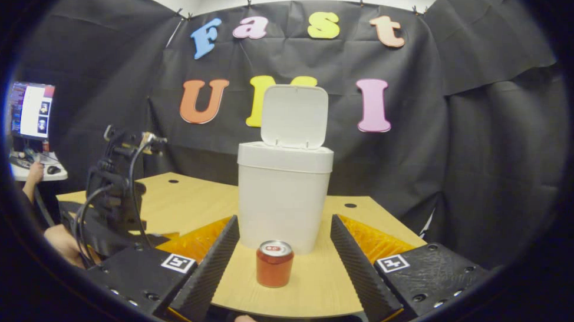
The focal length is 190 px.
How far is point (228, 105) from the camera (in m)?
0.98
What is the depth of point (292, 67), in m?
0.96
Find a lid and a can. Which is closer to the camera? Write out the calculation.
Lid: at (294, 107), depth ≈ 54.4 cm
Can: at (273, 252), depth ≈ 25.7 cm
Comparison: 25.7 < 54.4
Answer: can
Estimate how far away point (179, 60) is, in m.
1.05
